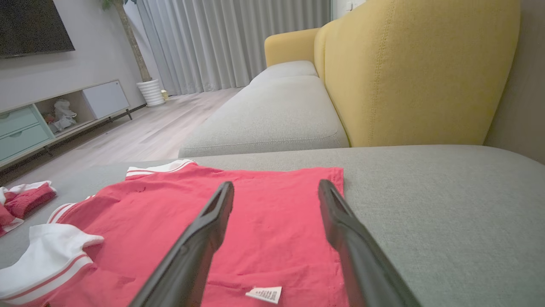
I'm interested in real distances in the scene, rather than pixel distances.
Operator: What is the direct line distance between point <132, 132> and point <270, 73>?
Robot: ~1.54 m
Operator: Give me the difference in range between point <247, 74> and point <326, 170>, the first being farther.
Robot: ~3.33 m
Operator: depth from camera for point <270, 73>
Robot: ~1.89 m
